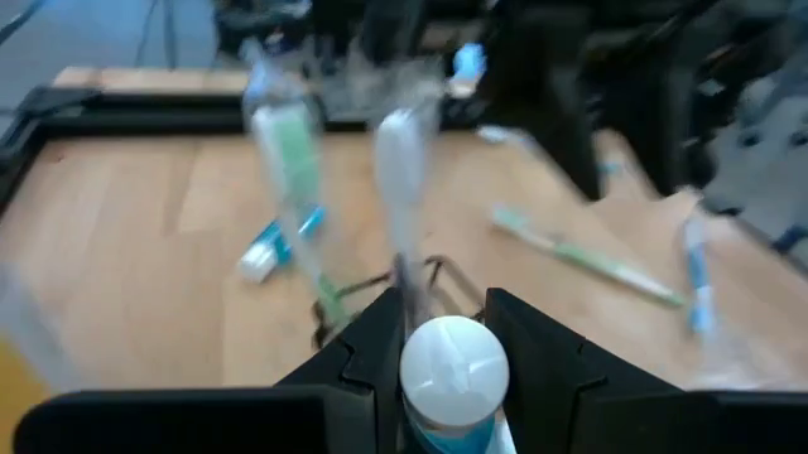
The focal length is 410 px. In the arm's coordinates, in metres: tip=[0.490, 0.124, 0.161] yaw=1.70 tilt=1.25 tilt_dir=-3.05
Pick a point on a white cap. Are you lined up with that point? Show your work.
White cap: pixel (455, 366)
Spot straight below the gripper: below the picture
Error right in the picture: about -0.002 m
Error up in the picture: about -0.029 m (measured parallel to the ground, though from here the point appears above the landing spot)
Picture right, in the arm's axes = (cos(yaw), sin(yaw)) = (cos(1.70), sin(1.70)) = (-0.129, 0.992)
Picture up, in the arm's axes = (-sin(yaw), cos(yaw)) = (-0.992, -0.129)
Move = error right * picture right + error up * picture up = -0.002 * (-0.129, 0.992) + (-0.029) * (-0.992, -0.129) = (0.029, 0.002) m
Goal = tip + move = (0.490, 0.124) + (0.029, 0.002) = (0.519, 0.126) m
Length of the move = sqrt(0.029^2 + 0.002^2) = 0.029 m
Lined up (within 0.02 m)? 0.029 >= 0.02, so no
